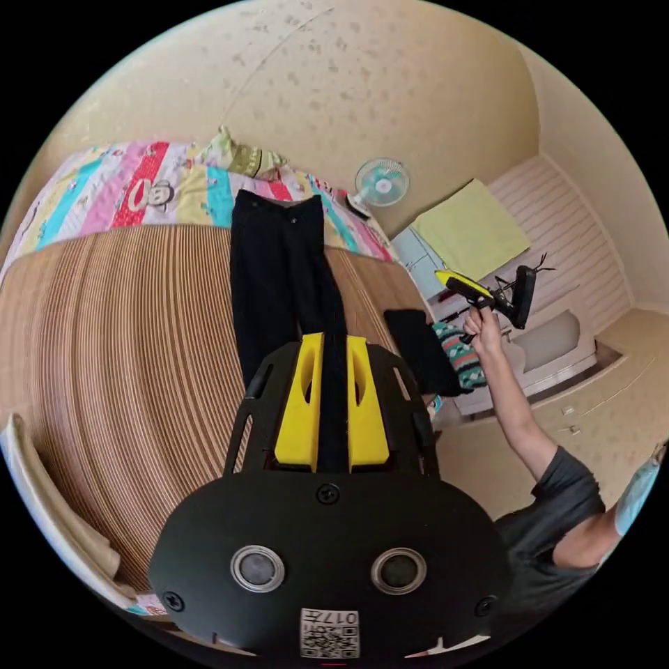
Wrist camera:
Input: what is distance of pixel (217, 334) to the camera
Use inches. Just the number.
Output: 14.7
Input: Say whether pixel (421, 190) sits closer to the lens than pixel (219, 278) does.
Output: no
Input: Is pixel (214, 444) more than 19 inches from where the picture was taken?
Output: no
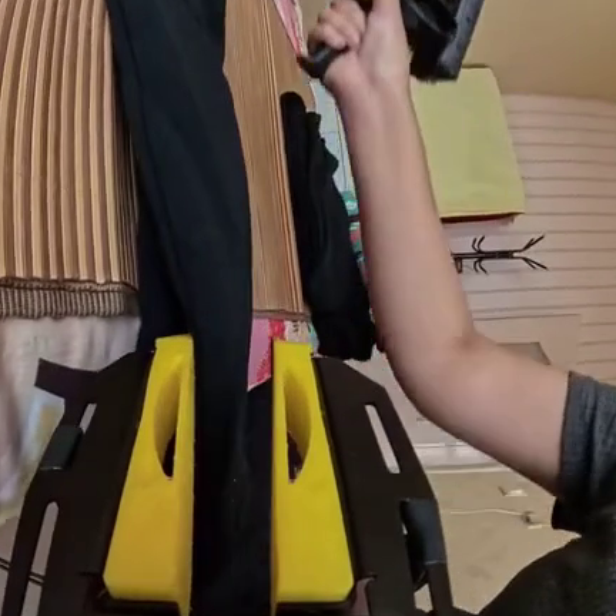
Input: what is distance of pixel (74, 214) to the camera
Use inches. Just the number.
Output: 5.9
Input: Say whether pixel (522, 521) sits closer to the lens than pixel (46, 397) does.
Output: no
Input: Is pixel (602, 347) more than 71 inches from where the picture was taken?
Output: yes
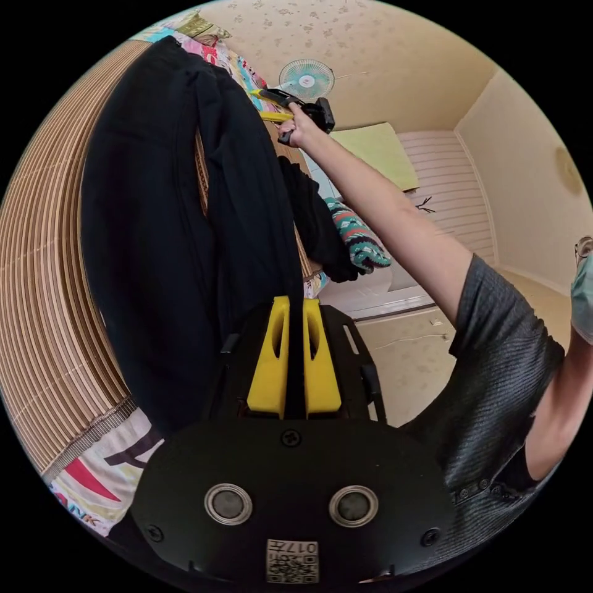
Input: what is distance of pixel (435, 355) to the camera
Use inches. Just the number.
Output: 37.3
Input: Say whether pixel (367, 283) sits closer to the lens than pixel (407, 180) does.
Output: no
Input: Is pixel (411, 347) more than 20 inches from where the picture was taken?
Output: yes
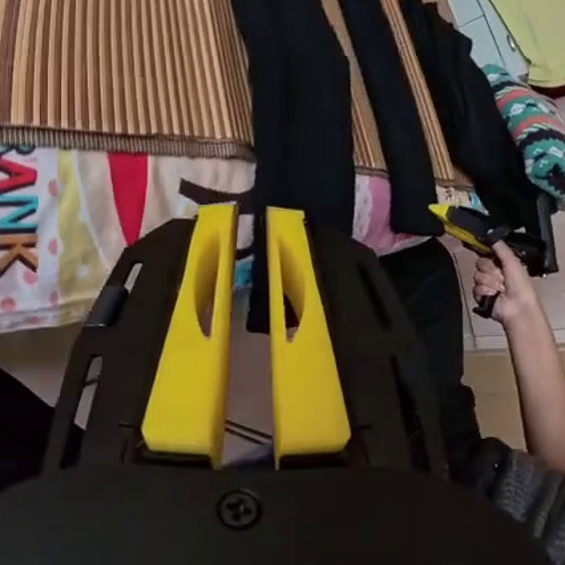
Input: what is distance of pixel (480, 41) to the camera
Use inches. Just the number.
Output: 66.0
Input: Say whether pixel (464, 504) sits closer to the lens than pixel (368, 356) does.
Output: yes
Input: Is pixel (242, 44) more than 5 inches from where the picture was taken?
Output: yes
